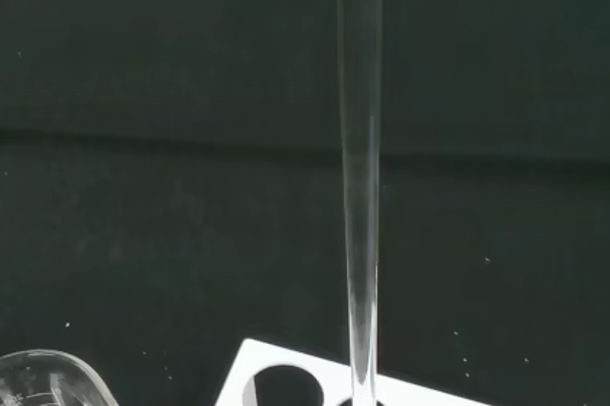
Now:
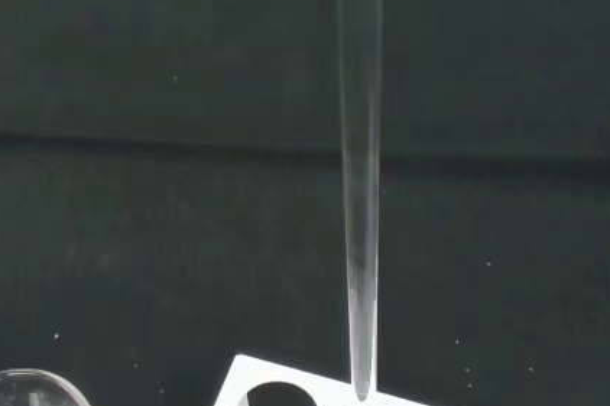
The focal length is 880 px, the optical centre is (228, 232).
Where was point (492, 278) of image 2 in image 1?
[490, 272]
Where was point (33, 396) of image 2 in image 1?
[53, 376]
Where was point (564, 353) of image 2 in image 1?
[559, 344]
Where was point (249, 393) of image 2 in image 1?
[256, 376]
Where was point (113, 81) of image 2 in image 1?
[122, 80]
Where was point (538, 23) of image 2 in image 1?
[536, 28]
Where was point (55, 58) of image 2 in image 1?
[65, 57]
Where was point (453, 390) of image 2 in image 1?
[451, 379]
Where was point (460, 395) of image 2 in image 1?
[458, 383]
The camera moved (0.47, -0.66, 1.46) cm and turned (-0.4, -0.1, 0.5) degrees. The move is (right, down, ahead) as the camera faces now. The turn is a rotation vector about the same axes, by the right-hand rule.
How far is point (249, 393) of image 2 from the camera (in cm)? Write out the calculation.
In image 1: (256, 376)
Lens distortion: small
Corrected for the turn = (256, 376) rotated by (0.4, 0.1, -0.5) degrees = (259, 369)
Parallax in y = 369 - 393 = -24 px
Pixels from centre = 369 - 232 = 137 px
Depth = (focal length * move down - pixels from centre * move ahead) / parallax = (880 * (-0.66) - 137 * 1.46) / (-24) = (-580.8 - 200.02) / (-24) = -780.82 / (-24) = 32.5 cm
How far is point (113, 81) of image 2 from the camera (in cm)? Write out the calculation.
In image 1: (122, 80)
Lens distortion: small
Corrected for the turn = (122, 80) rotated by (0.4, 0.1, -0.5) degrees = (122, 75)
Parallax in x = 122 - 113 = 9 px, too small to triangulate
Depth ~ 58.8 cm
